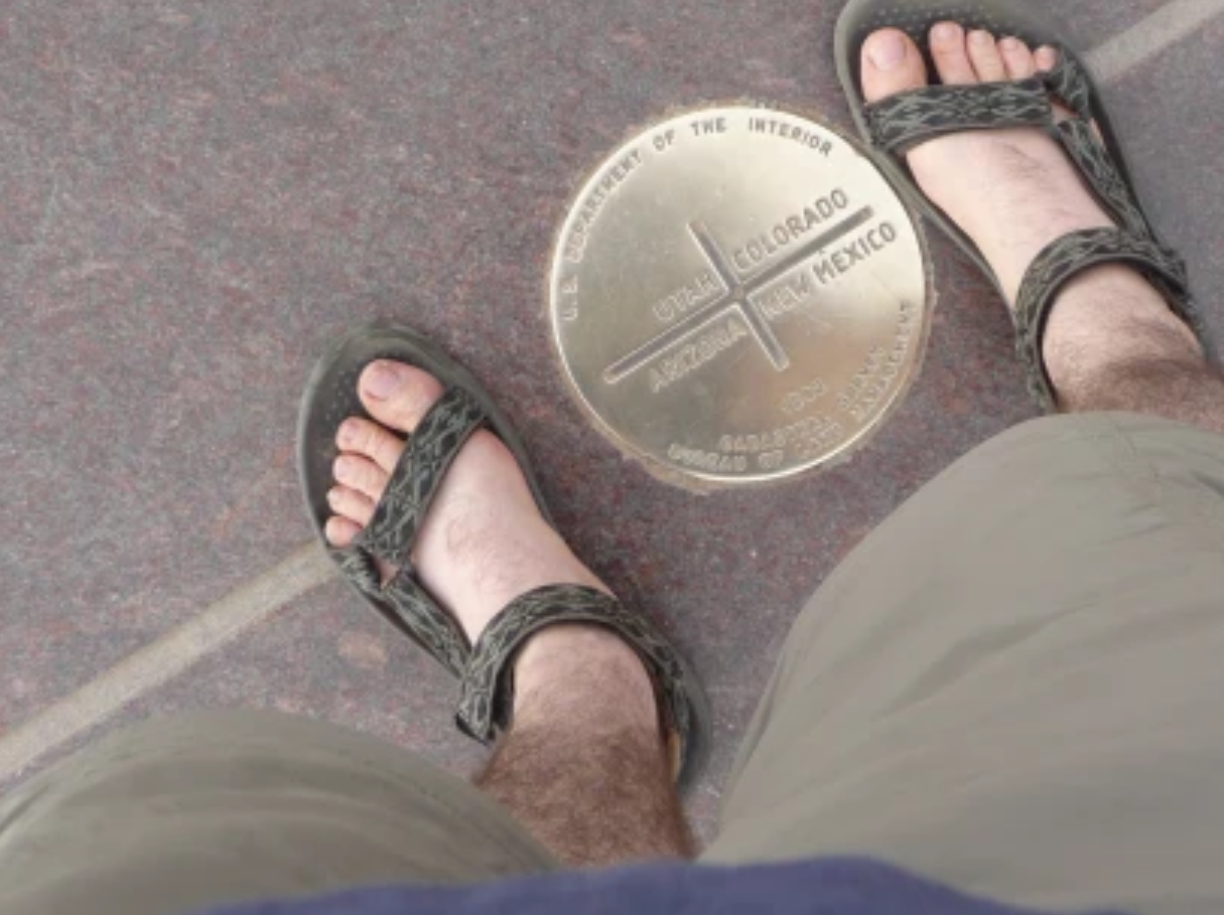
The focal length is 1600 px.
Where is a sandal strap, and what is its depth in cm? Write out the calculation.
Pixel: (566, 611)
Edges: (472, 656), (681, 662)
Apparent span = √((681 − 472)² + (662 − 656)²) = 209 px
Physical span ≈ 10.3 cm
Depth = focal length × physical span / apparent span = 1600 × 10.3 / 209 = 78.9 cm
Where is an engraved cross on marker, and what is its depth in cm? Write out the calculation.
Pixel: (735, 297)
Edges: (605, 382), (871, 206)
Apparent span = √((871 − 605)² + (382 − 206)²) = 319 px
Physical span ≈ 16.5 cm
Depth = focal length × physical span / apparent span = 1600 × 16.5 / 319 = 82.8 cm
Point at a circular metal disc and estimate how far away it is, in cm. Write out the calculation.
Pixel: (738, 297)
Edges: (569, 382), (908, 212)
Apparent span = √((908 − 569)² + (382 − 212)²) = 379 px
Physical span ≈ 19.7 cm
Depth = focal length × physical span / apparent span = 1600 × 19.7 / 379 = 83.2 cm
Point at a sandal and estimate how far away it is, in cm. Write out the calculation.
Pixel: (406, 529)
Edges: (315, 372), (678, 777)
Apparent span = √((678 − 315)² + (777 − 372)²) = 544 px
Physical span ≈ 27.5 cm
Depth = focal length × physical span / apparent span = 1600 × 27.5 / 544 = 80.9 cm
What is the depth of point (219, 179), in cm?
81.4
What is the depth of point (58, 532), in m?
0.816
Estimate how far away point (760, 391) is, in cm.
83.2
